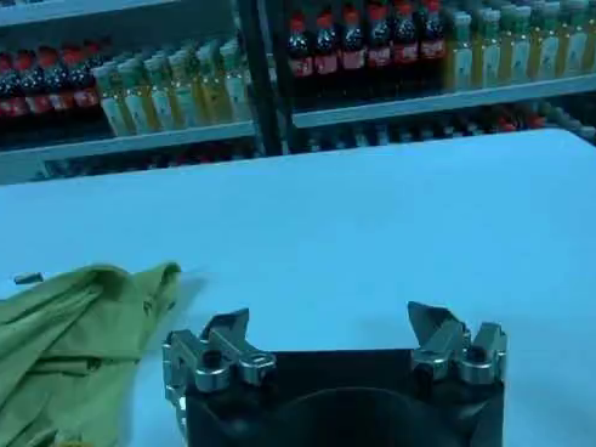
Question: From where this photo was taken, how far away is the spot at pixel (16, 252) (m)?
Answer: Around 0.52 m.

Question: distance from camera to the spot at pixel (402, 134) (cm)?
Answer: Around 121 cm.

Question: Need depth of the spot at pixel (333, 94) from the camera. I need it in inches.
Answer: Around 43 in.

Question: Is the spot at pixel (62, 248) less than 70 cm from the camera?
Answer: Yes.

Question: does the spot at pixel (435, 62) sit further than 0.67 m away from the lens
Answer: Yes.

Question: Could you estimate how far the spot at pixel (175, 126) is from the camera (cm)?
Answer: Around 116 cm.

